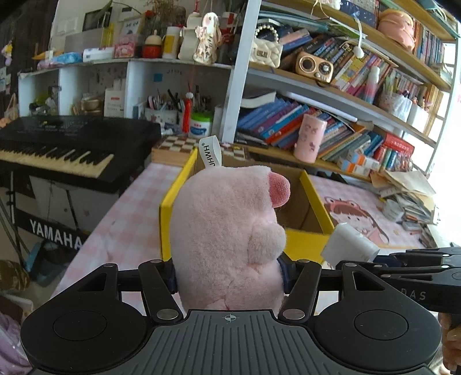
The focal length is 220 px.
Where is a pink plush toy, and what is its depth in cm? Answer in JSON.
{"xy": [228, 240], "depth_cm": 9.4}
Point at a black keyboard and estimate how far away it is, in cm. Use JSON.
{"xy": [92, 153], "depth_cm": 52.8}
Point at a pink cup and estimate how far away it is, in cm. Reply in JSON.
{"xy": [313, 128], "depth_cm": 65.6}
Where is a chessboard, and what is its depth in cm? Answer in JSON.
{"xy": [173, 150], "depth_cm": 56.5}
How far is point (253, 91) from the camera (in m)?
0.829
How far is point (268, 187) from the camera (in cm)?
10.0
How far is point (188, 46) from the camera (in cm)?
49.7
